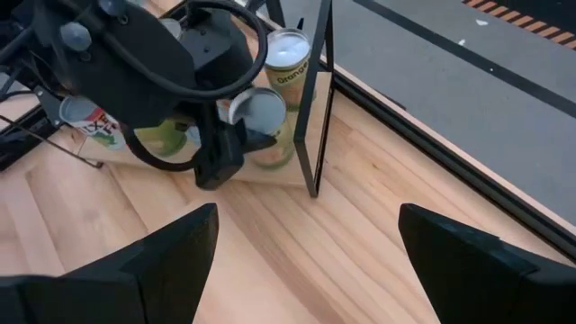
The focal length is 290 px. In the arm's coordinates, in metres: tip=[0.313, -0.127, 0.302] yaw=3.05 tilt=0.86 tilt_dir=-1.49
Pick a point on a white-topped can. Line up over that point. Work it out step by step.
White-topped can: pixel (289, 44)
Spot straight below the gripper: (341, 287)
Offset right in the picture ~ -0.038 m
Offset up in the picture ~ 0.281 m
Picture right, in the arm's axes = (cos(yaw), sin(yaw)) = (cos(3.05), sin(3.05)) = (-0.996, 0.091)
Picture up, in the arm's axes = (-sin(yaw), cos(yaw)) = (-0.091, -0.996)
Move = offset right * picture right + offset up * picture up = -0.038 * (-0.996, 0.091) + 0.281 * (-0.091, -0.996) = (0.012, -0.283) m
Target = tip + move = (0.313, -0.127) + (0.012, -0.283) = (0.325, -0.410) m
Distance to move = sqrt(0.012**2 + (-0.283)**2) = 0.283 m
Lined up to begin with (within 0.02 m)? 0.283 >= 0.02, so no
